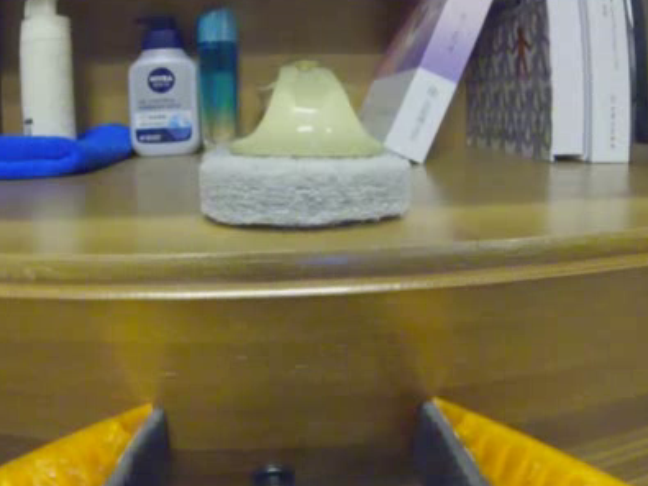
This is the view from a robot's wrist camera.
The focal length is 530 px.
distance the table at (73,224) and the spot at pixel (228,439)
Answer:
Close to 10.4 cm.
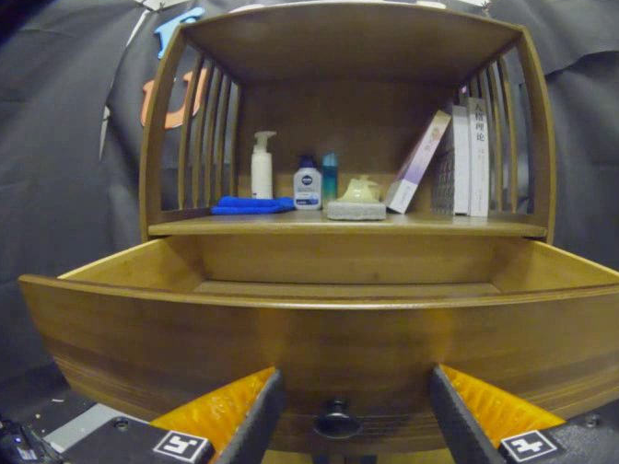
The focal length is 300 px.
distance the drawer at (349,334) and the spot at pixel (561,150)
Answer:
Close to 103.8 cm.
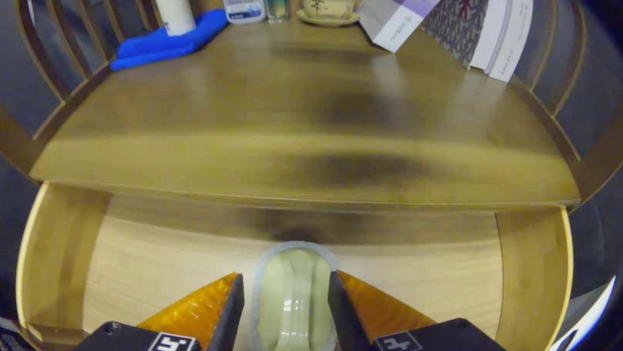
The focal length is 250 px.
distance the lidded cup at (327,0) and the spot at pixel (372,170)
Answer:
Close to 26.3 cm.
